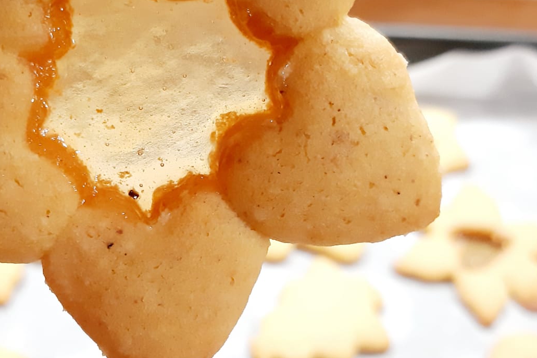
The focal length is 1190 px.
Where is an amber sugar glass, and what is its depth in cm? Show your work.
Location: (224, 125)
Endpoints: (44, 156), (254, 10)
Apparent size = √((254 - 44)² + (156 - 10)²) = 256 px
Real size ≈ 3.2 cm
Depth = focal length × real size / apparent size = 1190 × 3.2 / 256 = 14.9 cm
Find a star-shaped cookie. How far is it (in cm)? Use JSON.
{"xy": [144, 64], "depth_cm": 15.7}
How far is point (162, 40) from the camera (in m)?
0.156
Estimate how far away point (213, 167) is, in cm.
15.6
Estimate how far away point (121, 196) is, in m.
0.154
